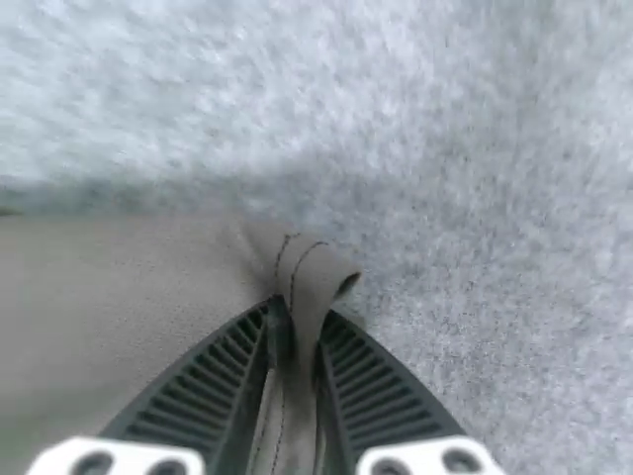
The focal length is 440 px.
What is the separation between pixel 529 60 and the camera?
0.575ft

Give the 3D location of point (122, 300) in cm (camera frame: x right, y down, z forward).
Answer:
(-6.5, 2.0, 14.1)

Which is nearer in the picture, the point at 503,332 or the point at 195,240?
the point at 195,240

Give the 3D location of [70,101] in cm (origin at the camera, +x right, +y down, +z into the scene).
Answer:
(-9.1, -4.9, 16.0)

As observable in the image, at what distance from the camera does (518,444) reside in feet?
0.58

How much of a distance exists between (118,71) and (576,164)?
6.98 inches

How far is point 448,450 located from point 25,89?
0.18 metres

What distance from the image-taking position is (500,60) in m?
0.17

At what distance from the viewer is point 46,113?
0.16m

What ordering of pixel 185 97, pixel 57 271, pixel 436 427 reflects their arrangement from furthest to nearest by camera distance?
1. pixel 185 97
2. pixel 57 271
3. pixel 436 427

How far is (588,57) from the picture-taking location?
17.8 centimetres

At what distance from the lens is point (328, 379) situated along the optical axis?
0.322ft

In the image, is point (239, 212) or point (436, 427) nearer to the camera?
point (436, 427)

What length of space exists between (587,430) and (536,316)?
5.3 cm

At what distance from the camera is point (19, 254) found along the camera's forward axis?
13.5 centimetres

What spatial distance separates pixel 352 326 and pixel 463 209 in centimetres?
8.0

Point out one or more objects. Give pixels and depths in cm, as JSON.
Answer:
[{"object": "olive shirt", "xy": [119, 296], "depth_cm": 14.1}]

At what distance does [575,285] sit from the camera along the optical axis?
17.9cm
